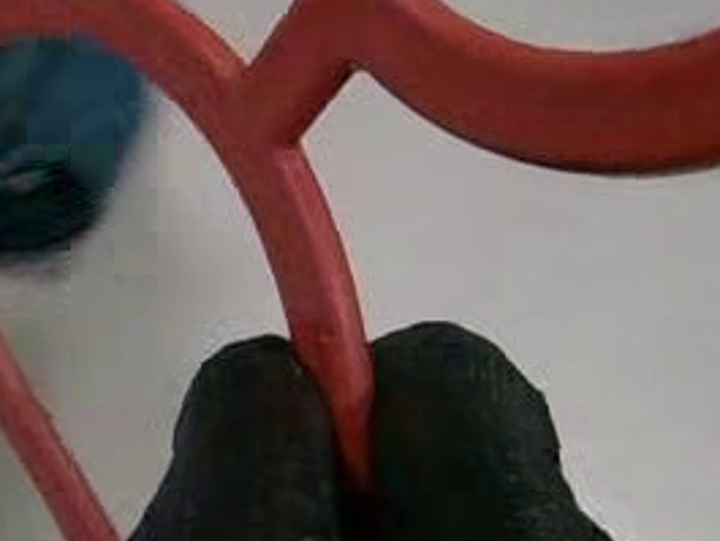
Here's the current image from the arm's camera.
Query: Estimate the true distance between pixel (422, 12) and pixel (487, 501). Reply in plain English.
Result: approx 1.3 inches
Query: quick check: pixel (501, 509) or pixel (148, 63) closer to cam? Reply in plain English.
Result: Pixel (501, 509), by the look of it.
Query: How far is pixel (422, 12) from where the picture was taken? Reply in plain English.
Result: 2.9 inches.
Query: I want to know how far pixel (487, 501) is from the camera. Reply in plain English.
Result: Estimated at 2.8 inches.
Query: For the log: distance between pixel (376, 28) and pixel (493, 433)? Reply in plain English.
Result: Just about 1.1 inches.
